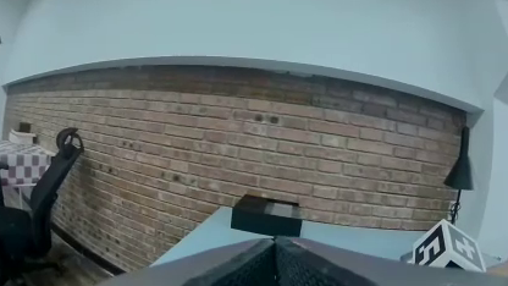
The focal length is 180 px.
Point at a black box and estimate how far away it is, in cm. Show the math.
Pixel: (268, 216)
Edge pixels: (233, 210), (301, 222)
Size in the image = √((301 − 233)² + (222 − 210)²) = 69 px
Real size ≈ 24.0 cm
Depth = focal length × real size / size in the image = 180 × 24.0 / 69 = 62.6 cm
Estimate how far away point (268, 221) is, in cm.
62.3
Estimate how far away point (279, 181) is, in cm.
83.7
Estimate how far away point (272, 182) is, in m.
0.84
